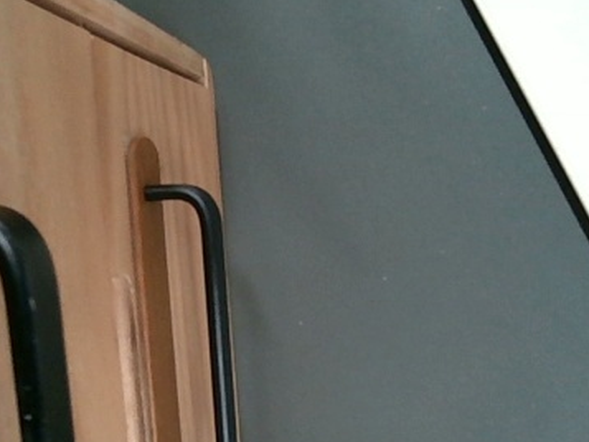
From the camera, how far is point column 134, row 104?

284 millimetres

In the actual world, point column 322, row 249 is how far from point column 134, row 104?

164 millimetres

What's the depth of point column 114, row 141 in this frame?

259 millimetres

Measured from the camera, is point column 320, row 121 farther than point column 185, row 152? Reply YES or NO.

YES

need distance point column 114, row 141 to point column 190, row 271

96 millimetres

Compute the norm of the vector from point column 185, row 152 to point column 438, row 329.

185 millimetres

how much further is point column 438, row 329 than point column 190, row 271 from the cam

63 millimetres

